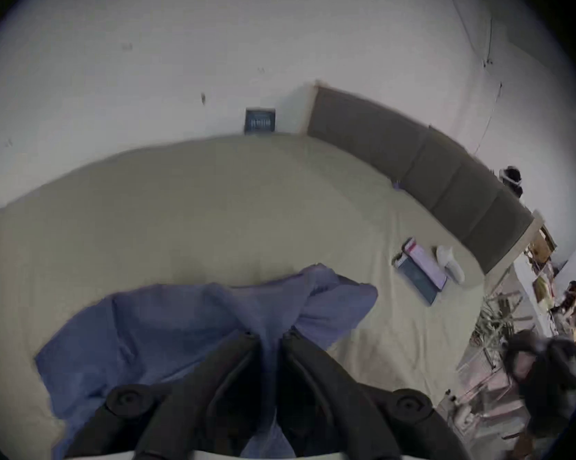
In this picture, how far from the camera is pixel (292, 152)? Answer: 0.717 m
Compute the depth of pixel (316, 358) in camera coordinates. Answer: 0.069 m
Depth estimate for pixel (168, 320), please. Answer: 0.168 m
